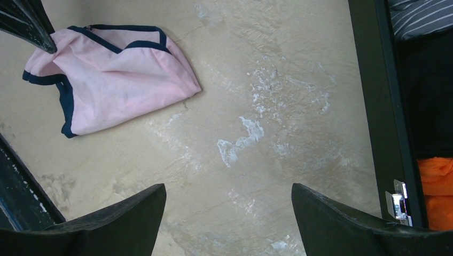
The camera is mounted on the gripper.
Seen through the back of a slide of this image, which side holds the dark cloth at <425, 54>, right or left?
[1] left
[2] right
[1]
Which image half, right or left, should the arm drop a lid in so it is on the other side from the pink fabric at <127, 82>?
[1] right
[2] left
[1]
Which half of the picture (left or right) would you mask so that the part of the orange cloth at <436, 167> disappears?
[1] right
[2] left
[1]
